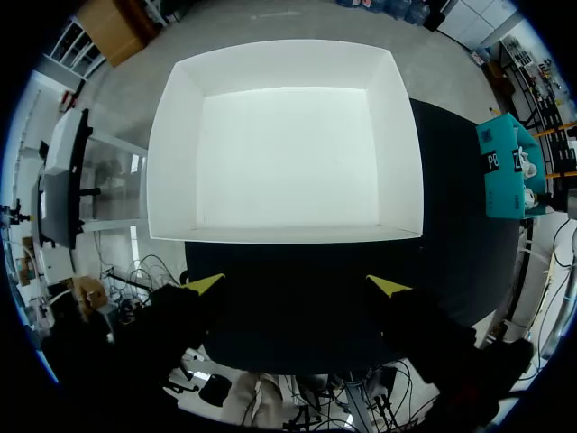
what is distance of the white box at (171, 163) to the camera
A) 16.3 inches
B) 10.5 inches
B
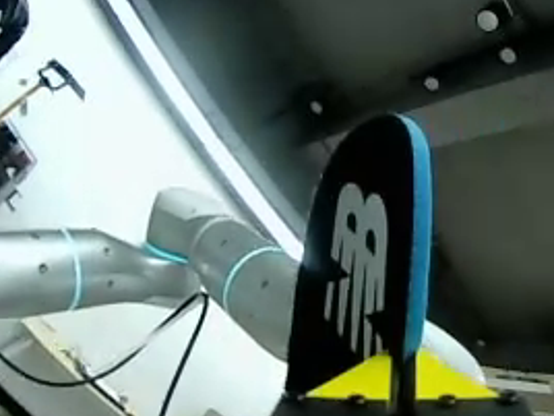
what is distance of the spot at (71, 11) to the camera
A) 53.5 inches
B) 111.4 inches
B
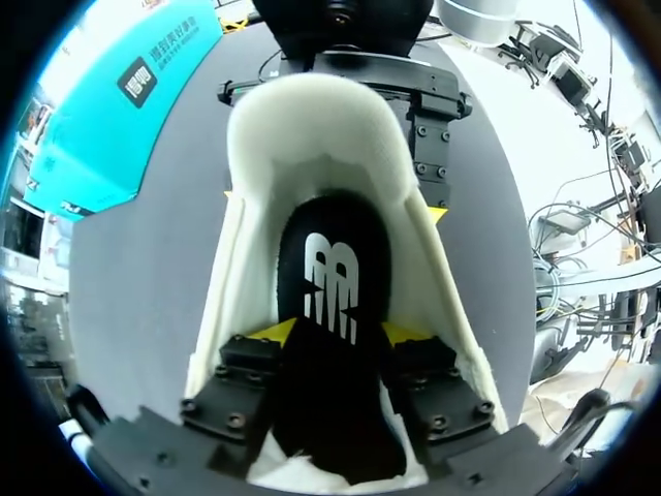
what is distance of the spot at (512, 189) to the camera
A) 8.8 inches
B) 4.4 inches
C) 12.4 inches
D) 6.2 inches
D
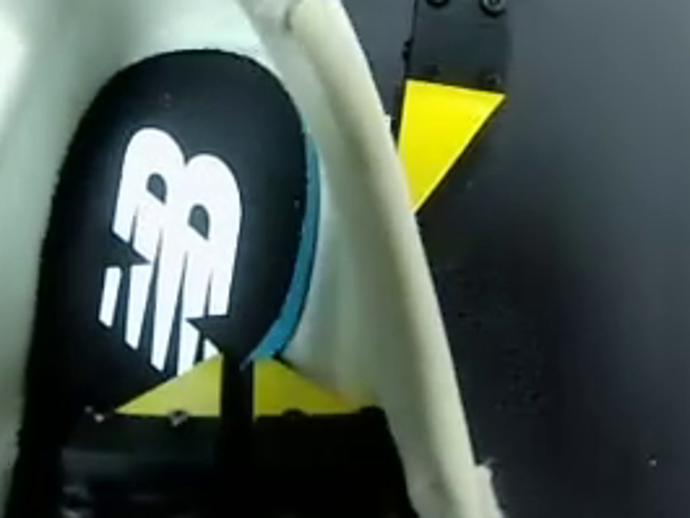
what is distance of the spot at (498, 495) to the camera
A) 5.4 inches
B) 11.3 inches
A
